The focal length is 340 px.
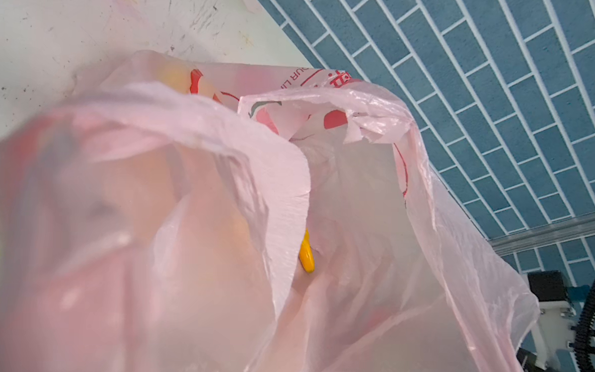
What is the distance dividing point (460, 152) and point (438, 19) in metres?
0.295

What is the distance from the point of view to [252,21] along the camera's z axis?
0.558 m

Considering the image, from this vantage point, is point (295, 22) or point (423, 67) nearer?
point (295, 22)

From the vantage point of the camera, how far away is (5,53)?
22.2 centimetres

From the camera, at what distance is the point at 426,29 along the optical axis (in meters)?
0.666

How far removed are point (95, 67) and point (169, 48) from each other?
0.108m

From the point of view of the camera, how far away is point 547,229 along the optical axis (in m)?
0.998

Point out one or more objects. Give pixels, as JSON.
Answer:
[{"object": "plastic bag", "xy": [374, 312]}]

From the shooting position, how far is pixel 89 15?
0.990 ft

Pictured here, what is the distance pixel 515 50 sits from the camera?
2.263 feet

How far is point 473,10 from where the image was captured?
25.47 inches

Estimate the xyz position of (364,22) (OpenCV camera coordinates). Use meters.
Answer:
(0.104, -0.258, 0.658)

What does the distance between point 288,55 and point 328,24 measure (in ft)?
0.325

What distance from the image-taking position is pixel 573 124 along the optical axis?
0.792m

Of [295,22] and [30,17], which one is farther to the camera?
[295,22]

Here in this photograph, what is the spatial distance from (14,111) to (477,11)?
674mm

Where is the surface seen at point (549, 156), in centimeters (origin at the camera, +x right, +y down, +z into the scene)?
(49.7, -4.7, 84.9)

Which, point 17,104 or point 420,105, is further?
point 420,105
